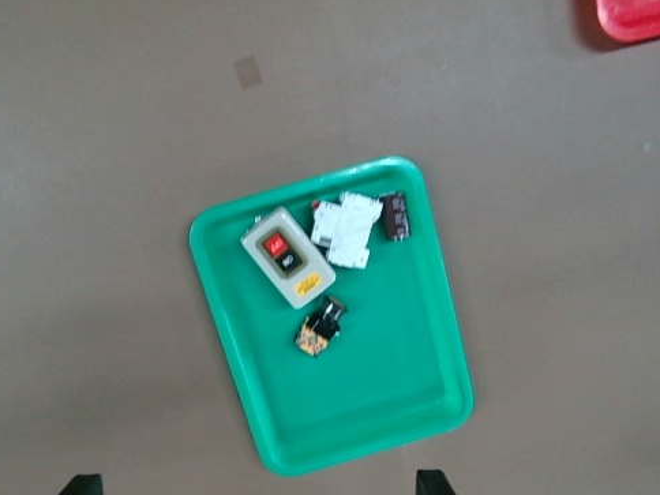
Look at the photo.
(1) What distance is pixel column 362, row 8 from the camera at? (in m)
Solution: 0.578m
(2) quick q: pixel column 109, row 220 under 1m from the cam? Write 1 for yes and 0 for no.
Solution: 1
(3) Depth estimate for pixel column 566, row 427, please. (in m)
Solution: 0.680m
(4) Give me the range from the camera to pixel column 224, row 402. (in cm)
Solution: 61.7cm
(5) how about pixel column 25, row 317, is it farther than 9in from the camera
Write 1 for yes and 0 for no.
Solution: 1
